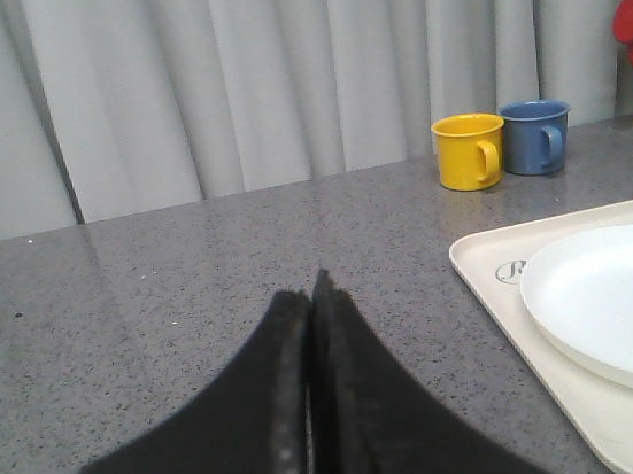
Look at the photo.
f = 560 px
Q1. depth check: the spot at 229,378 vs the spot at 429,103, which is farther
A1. spot at 429,103

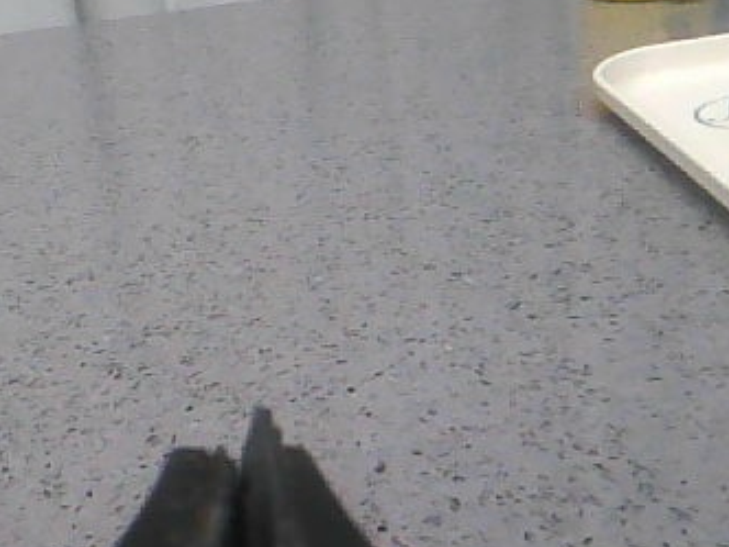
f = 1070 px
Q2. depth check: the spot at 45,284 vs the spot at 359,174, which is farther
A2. spot at 359,174

